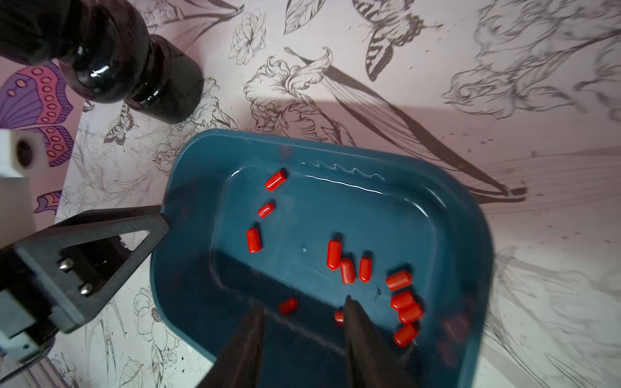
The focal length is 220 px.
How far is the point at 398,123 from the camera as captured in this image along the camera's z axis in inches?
7.53

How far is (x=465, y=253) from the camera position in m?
0.133

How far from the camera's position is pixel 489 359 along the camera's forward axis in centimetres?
15.3

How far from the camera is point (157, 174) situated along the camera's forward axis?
0.311 m

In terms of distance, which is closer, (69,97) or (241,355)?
(241,355)

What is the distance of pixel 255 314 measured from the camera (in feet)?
0.277

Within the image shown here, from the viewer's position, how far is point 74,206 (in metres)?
0.394

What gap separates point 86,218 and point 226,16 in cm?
27.1

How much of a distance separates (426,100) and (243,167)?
0.188m

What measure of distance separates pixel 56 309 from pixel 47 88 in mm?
506

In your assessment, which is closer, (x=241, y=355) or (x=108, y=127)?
(x=241, y=355)

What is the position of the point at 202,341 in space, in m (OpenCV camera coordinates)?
(-0.082, 0.113, 0.175)

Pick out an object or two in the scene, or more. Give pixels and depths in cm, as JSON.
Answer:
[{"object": "dozen screw protection sleeves", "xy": [348, 270], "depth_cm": 18.7}]

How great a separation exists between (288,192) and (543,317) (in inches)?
8.10

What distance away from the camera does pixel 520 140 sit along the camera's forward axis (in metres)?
0.158

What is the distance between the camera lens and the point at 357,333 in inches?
3.04

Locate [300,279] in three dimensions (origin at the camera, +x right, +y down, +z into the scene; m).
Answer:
(-0.005, 0.080, 0.209)

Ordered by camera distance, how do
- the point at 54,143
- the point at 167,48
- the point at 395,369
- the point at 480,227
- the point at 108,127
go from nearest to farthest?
1. the point at 395,369
2. the point at 480,227
3. the point at 167,48
4. the point at 108,127
5. the point at 54,143
